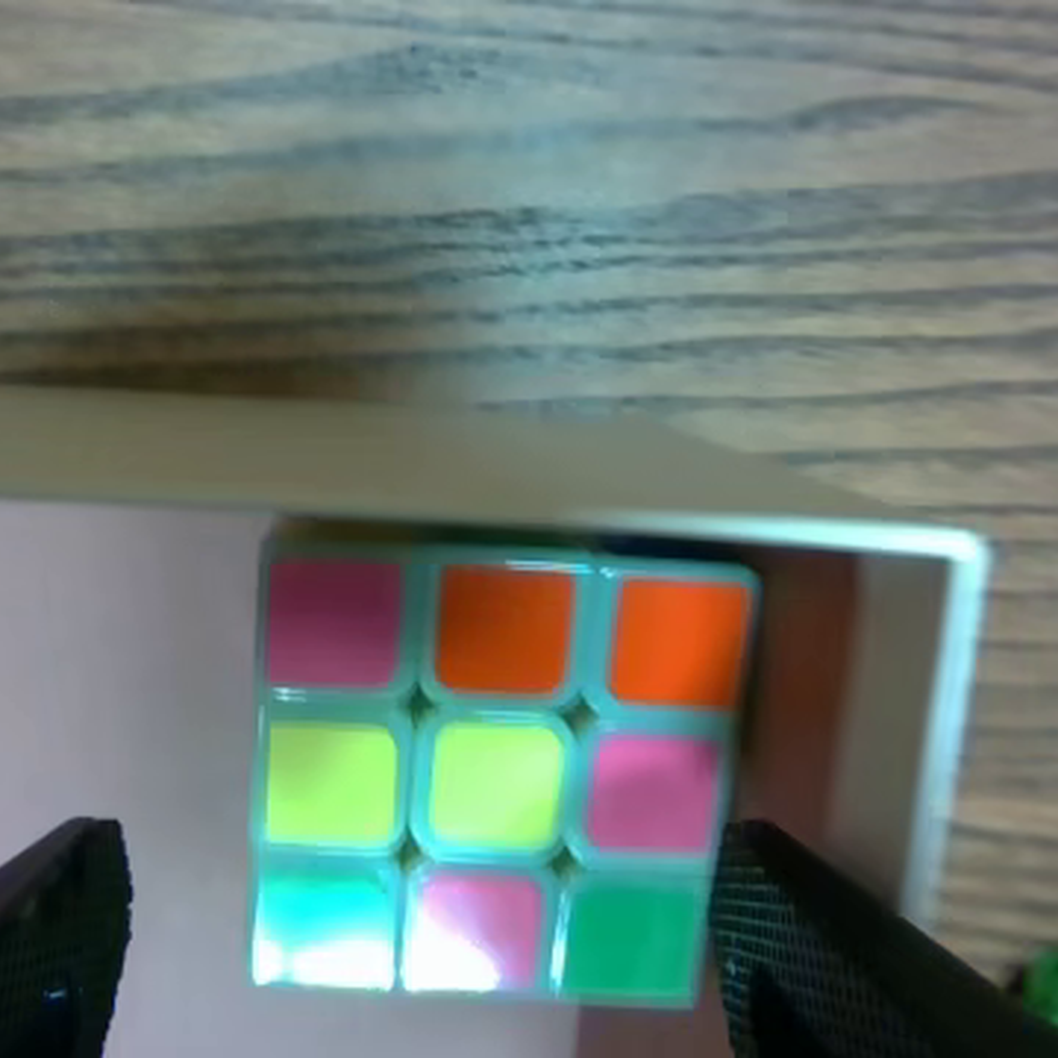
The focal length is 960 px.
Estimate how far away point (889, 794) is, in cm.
7.9
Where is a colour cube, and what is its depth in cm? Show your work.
Location: (501, 680)
Edges: (259, 757), (728, 784)
Size in pixels = sqrt((728 - 259)^2 + (784 - 757)^2) = 470 px
True size: about 5.3 cm
Depth = focal length * true size / size in pixels = 960 * 5.3 / 470 = 10.8 cm
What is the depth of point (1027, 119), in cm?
15.3
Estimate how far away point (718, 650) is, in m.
0.104
